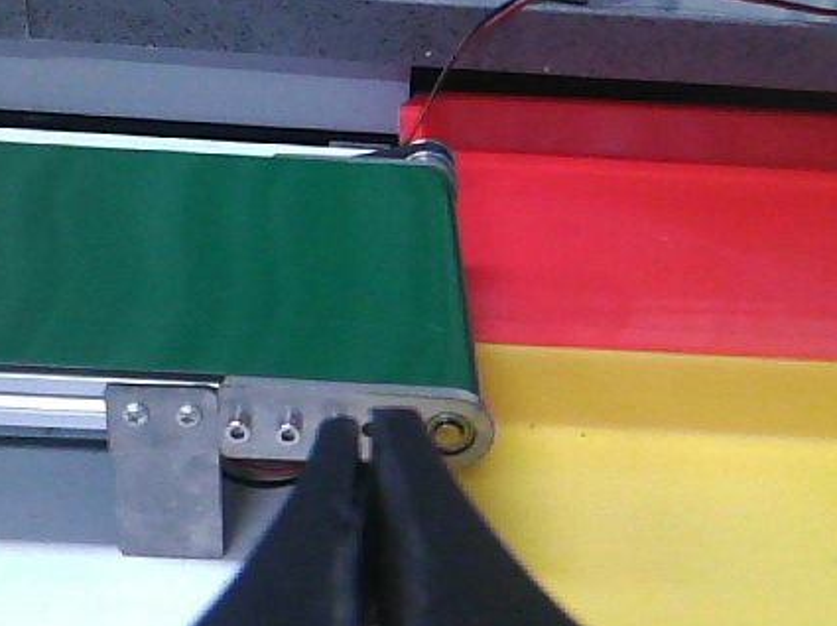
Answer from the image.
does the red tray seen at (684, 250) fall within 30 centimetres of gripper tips No.
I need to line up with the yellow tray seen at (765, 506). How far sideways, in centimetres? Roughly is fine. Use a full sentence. To line the gripper up with the yellow tray seen at (765, 506), it needs to move 14 centimetres right.
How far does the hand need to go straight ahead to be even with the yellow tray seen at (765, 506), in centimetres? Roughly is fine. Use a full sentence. The yellow tray seen at (765, 506) lies ahead of the gripper tips, along the gripper axis, by 19 centimetres.
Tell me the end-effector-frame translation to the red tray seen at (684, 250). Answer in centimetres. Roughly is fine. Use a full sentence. The gripper should go 16 centimetres right, 12 centimetres down and 36 centimetres forward.
